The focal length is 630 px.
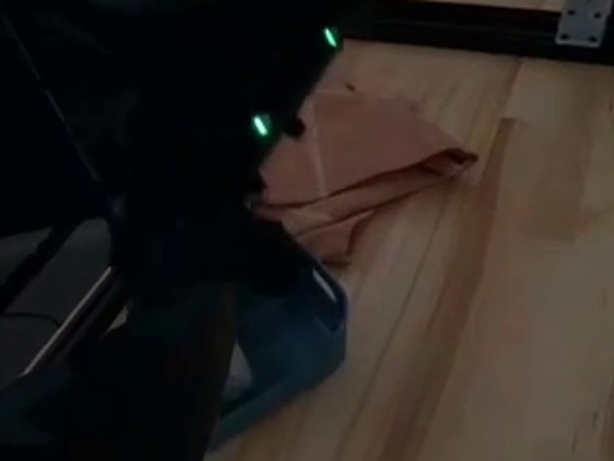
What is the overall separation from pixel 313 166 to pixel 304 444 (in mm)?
262

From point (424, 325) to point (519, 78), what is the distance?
1.098ft

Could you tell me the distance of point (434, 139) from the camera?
55.8cm

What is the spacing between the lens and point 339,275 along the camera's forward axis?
0.53 meters

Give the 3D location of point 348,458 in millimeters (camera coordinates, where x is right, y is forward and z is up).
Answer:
(29, 423, -150)

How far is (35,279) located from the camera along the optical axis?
1800 mm

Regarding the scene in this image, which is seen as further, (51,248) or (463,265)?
(51,248)

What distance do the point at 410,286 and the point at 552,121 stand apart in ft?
0.81

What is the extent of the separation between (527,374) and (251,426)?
197 mm

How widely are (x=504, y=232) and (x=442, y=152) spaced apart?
0.09m

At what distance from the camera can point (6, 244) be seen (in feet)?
6.30

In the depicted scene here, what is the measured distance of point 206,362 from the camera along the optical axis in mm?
94

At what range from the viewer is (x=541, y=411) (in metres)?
0.41

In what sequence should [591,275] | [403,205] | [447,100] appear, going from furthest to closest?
[447,100], [403,205], [591,275]

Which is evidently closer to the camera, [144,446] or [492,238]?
[144,446]

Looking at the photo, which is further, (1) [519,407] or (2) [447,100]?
(2) [447,100]

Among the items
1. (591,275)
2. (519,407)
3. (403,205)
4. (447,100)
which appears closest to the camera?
(519,407)

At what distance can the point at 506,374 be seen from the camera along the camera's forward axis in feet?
1.44

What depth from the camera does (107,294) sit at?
0.54 meters

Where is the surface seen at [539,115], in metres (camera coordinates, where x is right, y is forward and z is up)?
(0.238, 0.617, 0.117)

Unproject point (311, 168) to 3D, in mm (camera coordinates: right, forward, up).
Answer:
(6, 596, 59)

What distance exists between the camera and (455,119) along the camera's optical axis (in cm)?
63.6
